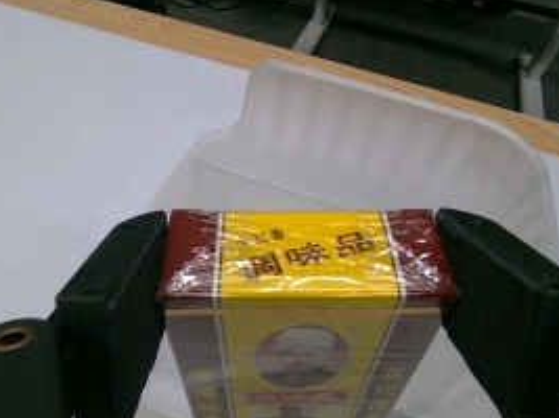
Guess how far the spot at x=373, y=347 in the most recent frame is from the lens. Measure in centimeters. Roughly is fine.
The spot at x=373, y=347 in the most recent frame sits about 9 centimeters away.

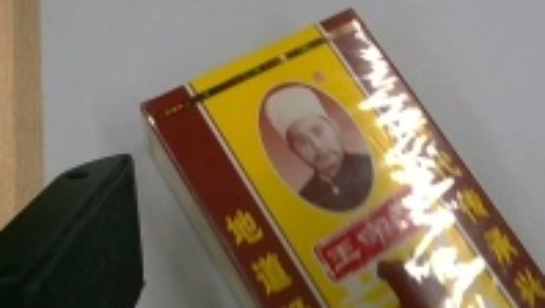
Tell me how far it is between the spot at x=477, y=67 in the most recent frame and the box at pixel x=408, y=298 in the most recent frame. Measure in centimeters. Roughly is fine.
Looks like 8 centimeters.

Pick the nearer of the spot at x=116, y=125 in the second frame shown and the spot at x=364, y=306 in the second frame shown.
The spot at x=364, y=306 in the second frame shown, by the look of it.

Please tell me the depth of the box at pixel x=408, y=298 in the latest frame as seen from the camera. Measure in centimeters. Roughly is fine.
Depth: 13 centimeters.

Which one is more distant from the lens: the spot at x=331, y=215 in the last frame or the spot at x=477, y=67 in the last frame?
It's the spot at x=477, y=67 in the last frame.

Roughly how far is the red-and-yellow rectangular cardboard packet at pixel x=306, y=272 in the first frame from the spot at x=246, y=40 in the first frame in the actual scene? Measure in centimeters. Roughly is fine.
Roughly 35 centimeters.

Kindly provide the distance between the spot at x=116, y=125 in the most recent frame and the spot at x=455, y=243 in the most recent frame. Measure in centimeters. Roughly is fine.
About 9 centimeters apart.

